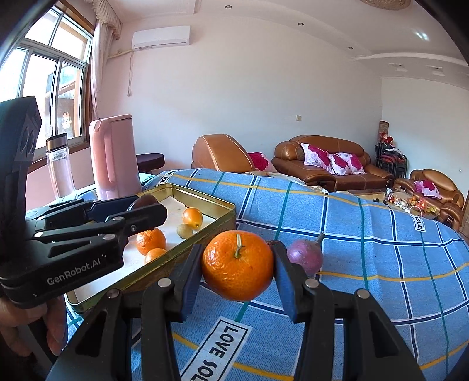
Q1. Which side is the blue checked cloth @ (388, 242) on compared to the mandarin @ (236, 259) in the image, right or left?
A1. right

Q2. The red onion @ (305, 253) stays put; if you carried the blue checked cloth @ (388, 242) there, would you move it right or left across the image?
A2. left

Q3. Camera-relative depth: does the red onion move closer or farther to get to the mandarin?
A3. closer

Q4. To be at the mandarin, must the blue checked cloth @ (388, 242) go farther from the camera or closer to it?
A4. closer

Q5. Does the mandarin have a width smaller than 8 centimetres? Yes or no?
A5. yes

